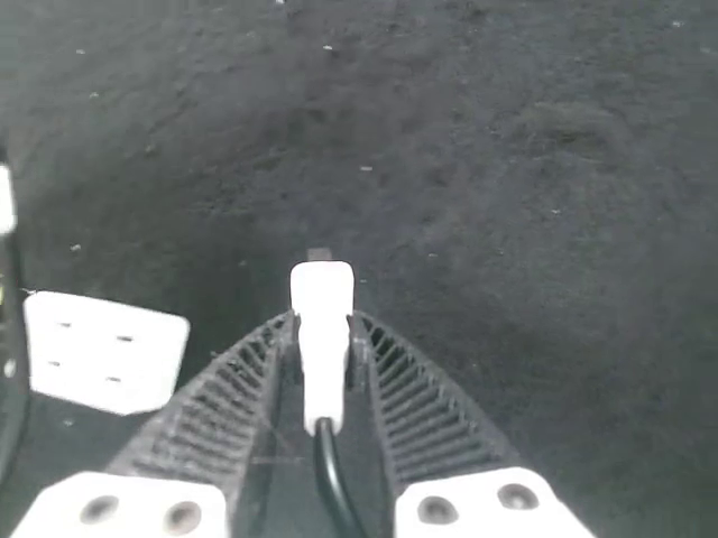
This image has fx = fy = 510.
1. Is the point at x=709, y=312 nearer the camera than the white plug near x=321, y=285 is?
nope
